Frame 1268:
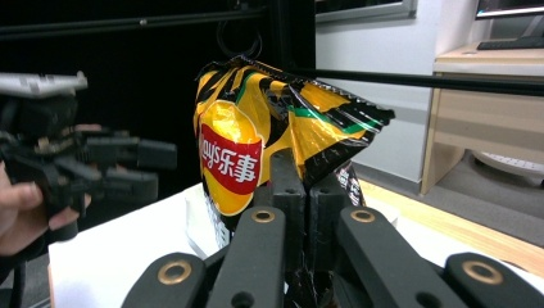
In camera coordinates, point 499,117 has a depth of one hundred nineteen centimetres.
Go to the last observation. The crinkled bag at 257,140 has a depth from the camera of twelve centimetres.
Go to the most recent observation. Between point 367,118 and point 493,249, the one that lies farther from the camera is point 493,249.
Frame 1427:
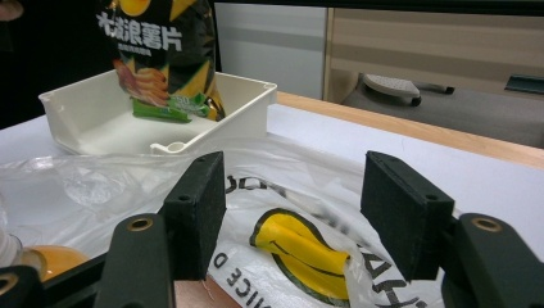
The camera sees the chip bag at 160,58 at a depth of thirty-one centimetres.
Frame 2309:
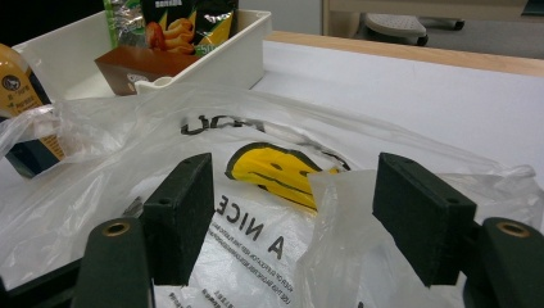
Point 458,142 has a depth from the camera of twenty-six centimetres.
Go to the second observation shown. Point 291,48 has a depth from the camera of one hundred fifty-six centimetres.
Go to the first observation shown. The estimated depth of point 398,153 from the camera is one hundred fifty-seven centimetres.
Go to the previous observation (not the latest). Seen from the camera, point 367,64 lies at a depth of one hundred forty-three centimetres.
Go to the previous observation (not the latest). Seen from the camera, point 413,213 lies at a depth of seven centimetres.
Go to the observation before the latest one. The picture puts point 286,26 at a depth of one hundred fifty-one centimetres.
